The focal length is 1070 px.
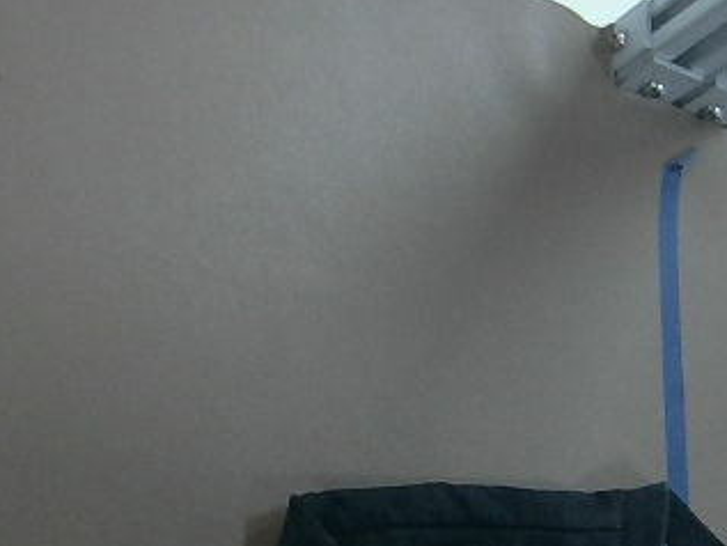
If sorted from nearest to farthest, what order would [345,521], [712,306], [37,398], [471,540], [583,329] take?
[37,398] < [345,521] < [471,540] < [583,329] < [712,306]

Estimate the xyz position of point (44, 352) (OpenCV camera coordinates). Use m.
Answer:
(-0.095, 0.024, 0.312)

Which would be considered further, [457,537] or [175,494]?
[457,537]

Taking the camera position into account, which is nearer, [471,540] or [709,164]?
[471,540]

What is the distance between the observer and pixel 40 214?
0.327 metres

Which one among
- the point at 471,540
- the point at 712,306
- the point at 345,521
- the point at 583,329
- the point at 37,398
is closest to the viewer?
the point at 37,398

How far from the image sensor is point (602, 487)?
0.395m

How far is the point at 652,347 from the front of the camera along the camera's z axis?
1.414 feet

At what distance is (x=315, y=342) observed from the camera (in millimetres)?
359

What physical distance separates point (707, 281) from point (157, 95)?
243 mm

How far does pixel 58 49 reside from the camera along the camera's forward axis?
350 millimetres

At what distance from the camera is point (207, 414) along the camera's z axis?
1.085 feet

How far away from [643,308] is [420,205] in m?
0.104

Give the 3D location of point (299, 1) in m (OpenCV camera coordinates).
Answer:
(-0.025, -0.103, 0.407)

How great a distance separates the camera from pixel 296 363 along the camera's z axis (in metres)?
0.353

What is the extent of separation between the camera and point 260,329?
0.351 meters

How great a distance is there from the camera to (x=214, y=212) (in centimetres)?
35.8

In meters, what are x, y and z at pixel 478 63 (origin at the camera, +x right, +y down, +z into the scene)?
(0.046, -0.085, 0.439)

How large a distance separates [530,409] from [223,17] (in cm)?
18.1

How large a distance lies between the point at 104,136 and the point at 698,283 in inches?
9.97

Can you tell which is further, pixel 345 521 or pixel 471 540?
pixel 471 540

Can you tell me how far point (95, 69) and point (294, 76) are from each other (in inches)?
2.99

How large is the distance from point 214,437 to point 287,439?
25mm
